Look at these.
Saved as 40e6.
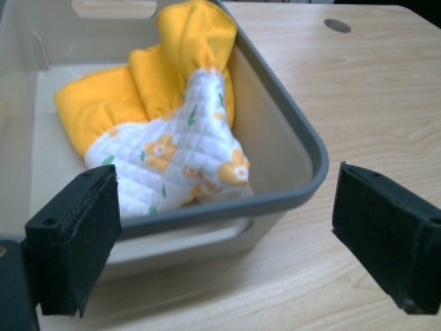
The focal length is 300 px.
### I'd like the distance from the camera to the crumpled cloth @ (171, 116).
9in.

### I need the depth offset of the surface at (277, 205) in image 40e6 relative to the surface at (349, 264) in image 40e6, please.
-3in.

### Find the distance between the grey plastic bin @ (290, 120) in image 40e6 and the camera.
8in.

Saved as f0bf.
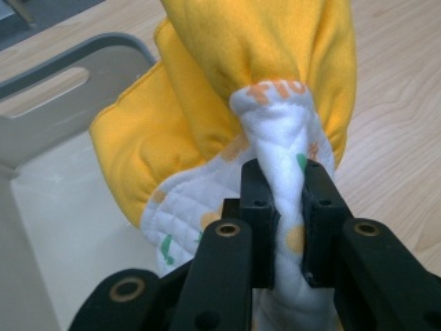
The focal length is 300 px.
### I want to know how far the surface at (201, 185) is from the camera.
6in.

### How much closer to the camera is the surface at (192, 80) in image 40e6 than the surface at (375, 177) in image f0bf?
3in.

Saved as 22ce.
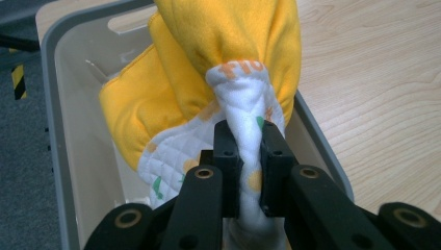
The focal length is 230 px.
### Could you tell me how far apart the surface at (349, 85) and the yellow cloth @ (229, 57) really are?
10in.

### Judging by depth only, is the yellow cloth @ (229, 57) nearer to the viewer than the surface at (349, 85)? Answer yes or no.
Yes.

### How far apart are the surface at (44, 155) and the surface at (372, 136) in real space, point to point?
44in.

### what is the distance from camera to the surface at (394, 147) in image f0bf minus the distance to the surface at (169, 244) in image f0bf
6in.

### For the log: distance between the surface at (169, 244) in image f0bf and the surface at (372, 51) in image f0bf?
13in.

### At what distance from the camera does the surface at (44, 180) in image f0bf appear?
13in.

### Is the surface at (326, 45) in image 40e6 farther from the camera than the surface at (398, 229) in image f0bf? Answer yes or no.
Yes.

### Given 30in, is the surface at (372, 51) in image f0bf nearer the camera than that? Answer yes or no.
Yes.

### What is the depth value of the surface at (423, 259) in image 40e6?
3in.

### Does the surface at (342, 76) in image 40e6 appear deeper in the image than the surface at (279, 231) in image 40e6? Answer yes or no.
Yes.

